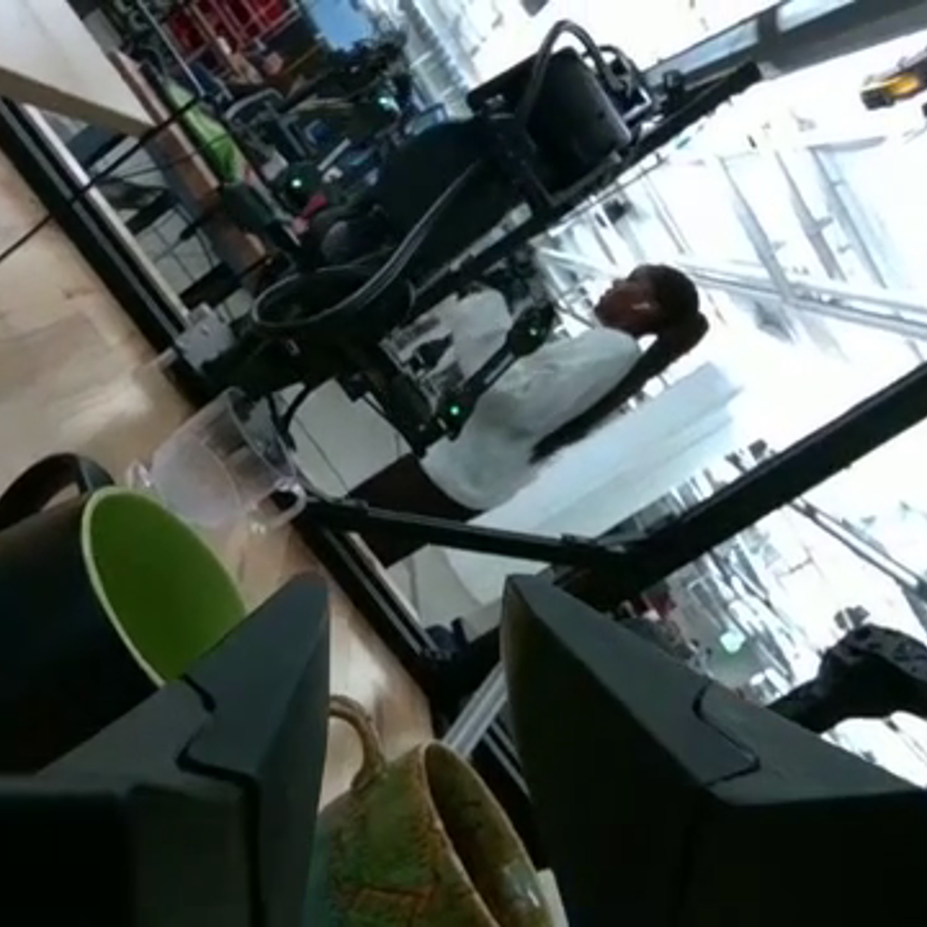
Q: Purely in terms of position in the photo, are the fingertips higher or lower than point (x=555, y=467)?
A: The fingertips are lower in the photo.
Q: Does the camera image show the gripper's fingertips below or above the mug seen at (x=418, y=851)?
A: In the camera image, the gripper's fingertips are above the mug seen at (x=418, y=851).
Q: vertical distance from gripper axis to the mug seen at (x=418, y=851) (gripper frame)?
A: Moving 19.1 cm down aligns it.
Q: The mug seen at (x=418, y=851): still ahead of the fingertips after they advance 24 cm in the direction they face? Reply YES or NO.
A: NO.
